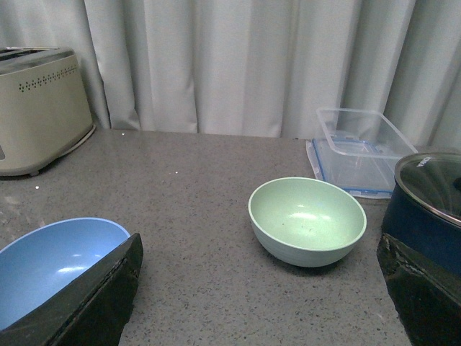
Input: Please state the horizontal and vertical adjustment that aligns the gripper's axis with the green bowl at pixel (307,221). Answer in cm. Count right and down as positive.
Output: 10, 18
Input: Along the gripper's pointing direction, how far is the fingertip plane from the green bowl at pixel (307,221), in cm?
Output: 23
